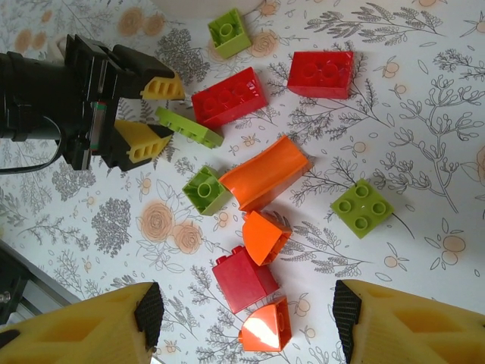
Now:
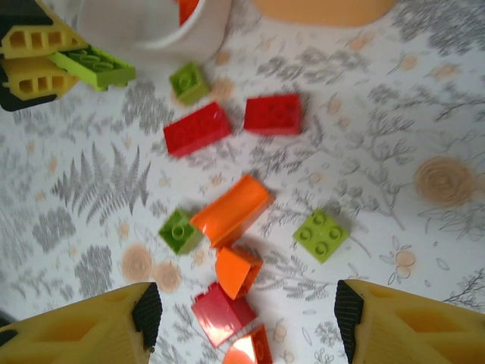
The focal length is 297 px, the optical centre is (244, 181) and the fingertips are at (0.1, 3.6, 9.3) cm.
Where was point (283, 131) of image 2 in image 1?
[329, 93]
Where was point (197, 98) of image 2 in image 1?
[236, 51]
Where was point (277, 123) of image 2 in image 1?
[325, 82]
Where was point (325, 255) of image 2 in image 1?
[364, 231]
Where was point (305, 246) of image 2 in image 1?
[343, 219]
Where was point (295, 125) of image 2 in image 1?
[344, 87]
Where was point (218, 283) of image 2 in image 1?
[244, 248]
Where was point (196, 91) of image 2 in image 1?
[236, 43]
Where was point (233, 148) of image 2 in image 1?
[271, 107]
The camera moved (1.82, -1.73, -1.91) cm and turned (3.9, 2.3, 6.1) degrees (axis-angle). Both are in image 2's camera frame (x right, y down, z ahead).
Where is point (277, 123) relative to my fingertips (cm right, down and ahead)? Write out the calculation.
Match in image 1: (325, 82)
Lens distortion: small
Without the rotation = (325, 82) rotated by (-3.9, -2.3, -6.1) degrees = (301, 98)
Disparity in y = 98 - 123 = -25 px
Pixels from centre = 98 - 181 = -83 px
Depth = (focal length · move down - pixels from centre · move ahead) / disparity = (297 · (-1.73) - (-83) · (-1.91)) / (-25) = (-513.81 - 158.53) / (-25) = -672.34 / (-25) = 26.9 cm
Right of the camera = (x - centre x) · depth / focal length = (277 - 244) · 26.9 / 297 = 3.0 cm
Down from the camera = (y - centre y) · depth / focal length = (123 - 181) · 26.9 / 297 = -5.3 cm
From the fingertips = (right, down, depth) - fingertips = (3.0, -5.3, 26.9) - (0.1, 3.6, 9.3) = (2.9, -8.9, 17.6) cm
Is that point where the fingertips would close? no
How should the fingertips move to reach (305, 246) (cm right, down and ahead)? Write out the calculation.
Match in image 1: (343, 219)
Lens distortion: small
Without the rotation = (343, 219) rotated by (-3.9, -2.3, -6.1) degrees = (335, 229)
Disparity in x = 335 - 305 = 30 px
Pixels from centre = 335 - 244 = 91 px
Depth = (focal length · move right - pixels from centre · move ahead) / disparity = (297 · 1.82 - 91 · (-1.91)) / 30 = (540.54 - (-173.81)) / 30 = 714.35 / 30 = 23.8 cm
Right of the camera = (x - centre x) · depth / focal length = (305 - 244) · 23.8 / 297 = 4.9 cm
Down from the camera = (y - centre y) · depth / focal length = (246 - 181) · 23.8 / 297 = 5.2 cm
From the fingertips = (right, down, depth) - fingertips = (4.9, 5.2, 23.8) - (0.1, 3.6, 9.3) = (4.8, 1.6, 14.5) cm
Is that point where the fingertips would close? no
